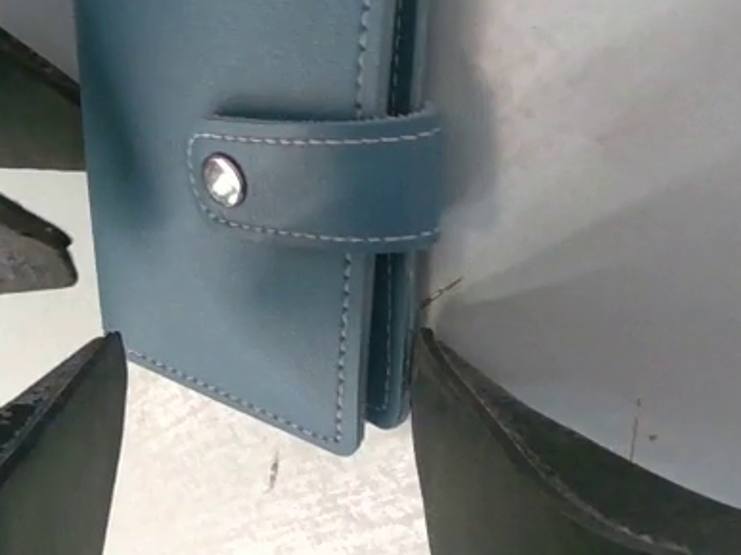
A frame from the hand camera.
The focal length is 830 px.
What's the strap's width (cm)? 2 cm
What is the distance between the camera and the metal snap stud (cm)? 14 cm
From where this photo was taken, how far away is the strap (cm)? 13 cm
